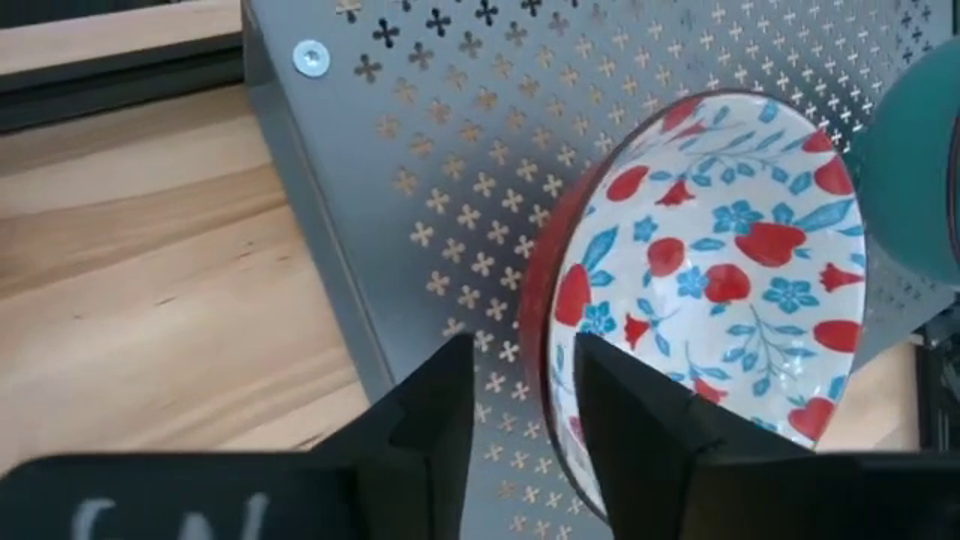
If you read the photo like a line of Hebrew text, does the red-flowered mini bowl at (698, 260) come after or before the middle?
Before

Looking at this photo directly, which side of the picture is the red-flowered mini bowl at (698, 260) on, right or left?
Right

